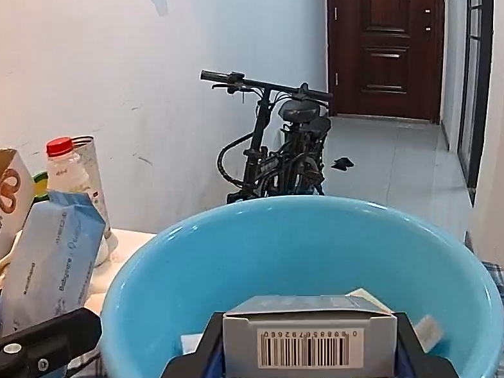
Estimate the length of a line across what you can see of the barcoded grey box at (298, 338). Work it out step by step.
Physical size ≈ 4.6 cm
Edges: (223, 338), (396, 338)
Size in the image = 396 - 223 = 173 px
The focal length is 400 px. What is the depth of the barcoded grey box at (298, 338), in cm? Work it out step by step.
Depth = focal length · physical size / size in the image = 400 · 4.6 / 173 = 10.6 cm
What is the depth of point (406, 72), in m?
3.704
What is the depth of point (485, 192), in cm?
155.6
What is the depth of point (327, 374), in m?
0.098
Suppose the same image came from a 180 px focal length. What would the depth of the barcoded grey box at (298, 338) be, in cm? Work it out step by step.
Depth = focal length · physical size / size in the image = 180 · 4.6 / 173 = 4.8 cm
